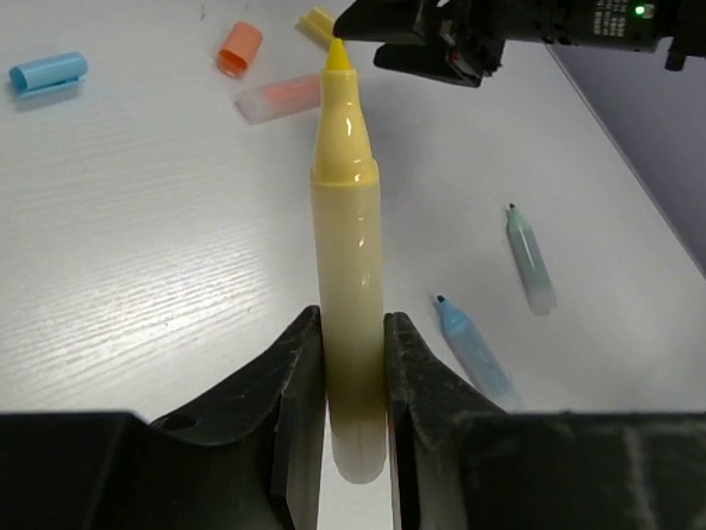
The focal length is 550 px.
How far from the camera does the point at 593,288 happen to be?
515 mm

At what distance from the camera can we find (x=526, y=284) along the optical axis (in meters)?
0.47

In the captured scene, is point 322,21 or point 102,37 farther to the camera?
point 322,21

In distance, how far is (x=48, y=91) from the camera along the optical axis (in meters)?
0.34

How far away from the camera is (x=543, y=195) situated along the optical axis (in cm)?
54.4

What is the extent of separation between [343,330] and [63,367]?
0.726ft

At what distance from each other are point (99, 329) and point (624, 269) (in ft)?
1.61

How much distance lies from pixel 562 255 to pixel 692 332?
18.9 centimetres

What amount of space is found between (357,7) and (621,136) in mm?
493

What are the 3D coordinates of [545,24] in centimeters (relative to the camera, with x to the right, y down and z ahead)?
(11.7, -14.5, 32.3)

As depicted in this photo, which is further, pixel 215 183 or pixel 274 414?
pixel 215 183

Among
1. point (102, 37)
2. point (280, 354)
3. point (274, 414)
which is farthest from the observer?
point (102, 37)

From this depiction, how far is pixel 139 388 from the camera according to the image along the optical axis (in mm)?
295

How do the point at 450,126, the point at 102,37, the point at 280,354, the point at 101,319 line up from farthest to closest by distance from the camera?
1. the point at 450,126
2. the point at 102,37
3. the point at 101,319
4. the point at 280,354

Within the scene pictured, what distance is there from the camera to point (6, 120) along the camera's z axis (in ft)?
1.07

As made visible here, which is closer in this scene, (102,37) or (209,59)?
(102,37)

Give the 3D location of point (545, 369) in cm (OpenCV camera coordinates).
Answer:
(15.7, 8.5, 43.9)

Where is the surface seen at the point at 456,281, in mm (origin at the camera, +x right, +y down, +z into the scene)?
(83, 13, 435)

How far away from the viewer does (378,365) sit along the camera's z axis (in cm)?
10.1

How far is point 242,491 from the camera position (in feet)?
0.17

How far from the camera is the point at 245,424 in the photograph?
7.5cm

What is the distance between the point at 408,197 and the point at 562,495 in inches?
16.82

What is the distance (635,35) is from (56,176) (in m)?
0.34
